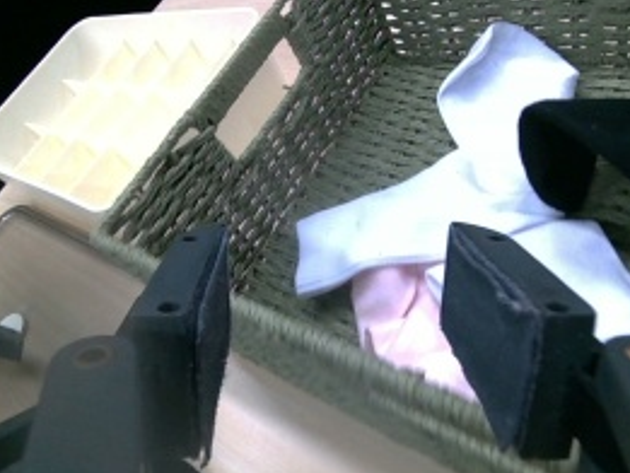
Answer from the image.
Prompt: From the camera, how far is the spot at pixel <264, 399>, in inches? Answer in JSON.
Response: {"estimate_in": 11.8}

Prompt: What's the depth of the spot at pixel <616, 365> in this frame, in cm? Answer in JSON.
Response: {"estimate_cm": 6.7}

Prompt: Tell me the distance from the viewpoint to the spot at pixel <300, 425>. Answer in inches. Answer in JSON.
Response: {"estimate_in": 11.1}

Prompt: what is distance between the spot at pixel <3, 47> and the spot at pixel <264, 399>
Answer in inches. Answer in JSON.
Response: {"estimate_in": 52.1}

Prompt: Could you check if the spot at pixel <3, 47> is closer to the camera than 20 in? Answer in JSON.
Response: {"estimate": false}

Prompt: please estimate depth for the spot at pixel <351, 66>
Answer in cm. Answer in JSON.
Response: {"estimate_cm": 37.1}

